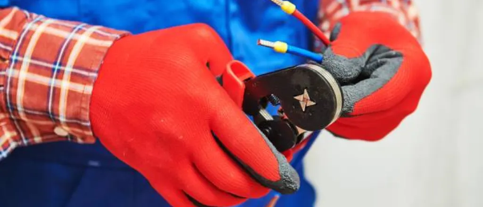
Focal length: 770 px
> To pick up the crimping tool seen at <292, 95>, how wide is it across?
It's about 6.0 cm across.
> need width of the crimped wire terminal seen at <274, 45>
Around 0.6 cm, I'd say.
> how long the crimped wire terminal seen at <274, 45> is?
2.3 cm end to end.
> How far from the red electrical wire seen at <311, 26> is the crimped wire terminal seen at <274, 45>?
Estimated: 8.4 cm.
